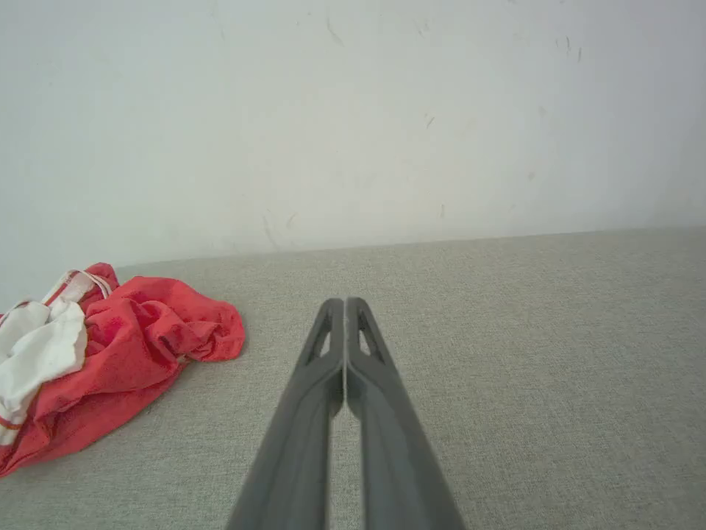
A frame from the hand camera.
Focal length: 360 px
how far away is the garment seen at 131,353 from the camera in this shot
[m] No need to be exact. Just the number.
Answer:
0.24
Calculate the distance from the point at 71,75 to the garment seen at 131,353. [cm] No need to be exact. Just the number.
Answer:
38
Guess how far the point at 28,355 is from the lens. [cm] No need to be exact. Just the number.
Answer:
23
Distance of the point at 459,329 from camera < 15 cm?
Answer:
Nope.
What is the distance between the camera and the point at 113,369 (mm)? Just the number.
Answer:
229
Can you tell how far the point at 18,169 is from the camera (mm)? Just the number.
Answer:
471
